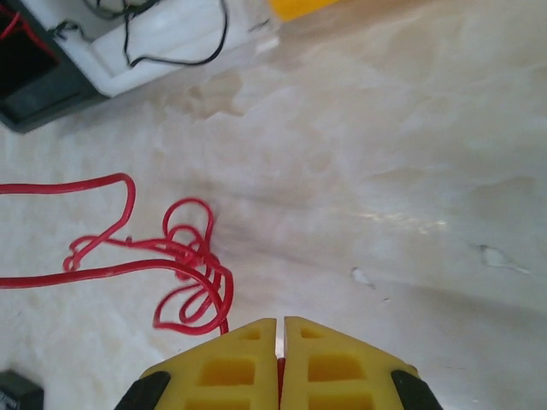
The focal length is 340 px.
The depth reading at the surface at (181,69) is 21.0 cm.
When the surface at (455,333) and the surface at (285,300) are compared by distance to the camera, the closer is the surface at (455,333).
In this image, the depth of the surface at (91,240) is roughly 25.2 cm.
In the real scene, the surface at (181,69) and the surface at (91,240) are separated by 14.3 cm, point to point.
